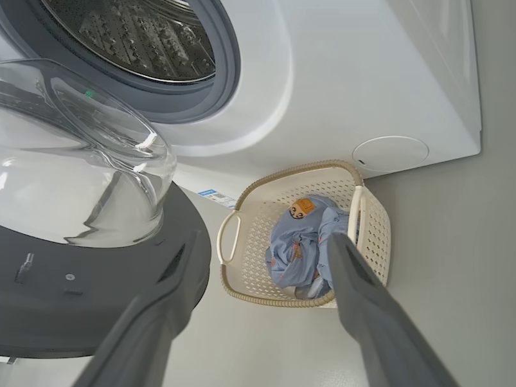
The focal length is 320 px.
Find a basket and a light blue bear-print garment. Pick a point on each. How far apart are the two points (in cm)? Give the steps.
Basket: pixel (328, 179), depth ~ 52.4 cm
Light blue bear-print garment: pixel (291, 256), depth ~ 52.0 cm
Offset in the image plane ~ 14.0 cm
Depth offset = 52.4 - 52.0 = 0.4 cm
Distance = sqrt(offset in the image plane**2 + depth offset**2) = sqrt(14.0**2 + 0.4**2) = 14.0 cm
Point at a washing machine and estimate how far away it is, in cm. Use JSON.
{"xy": [291, 62], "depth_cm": 34.6}
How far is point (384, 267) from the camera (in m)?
0.459
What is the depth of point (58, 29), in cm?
46.0
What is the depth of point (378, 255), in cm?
44.4
